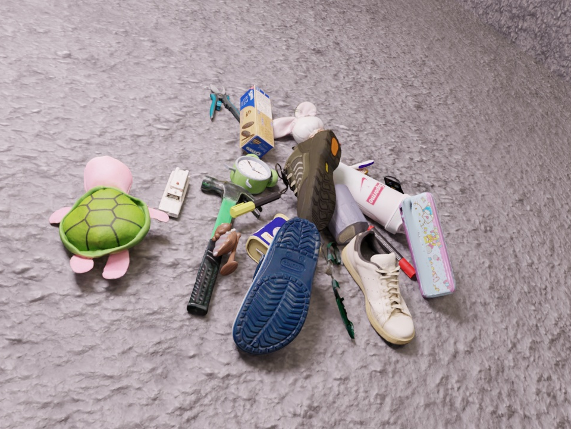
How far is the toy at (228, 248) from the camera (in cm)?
95.9
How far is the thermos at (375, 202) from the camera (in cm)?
124.3
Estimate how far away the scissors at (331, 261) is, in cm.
103.5
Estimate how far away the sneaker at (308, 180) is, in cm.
112.3
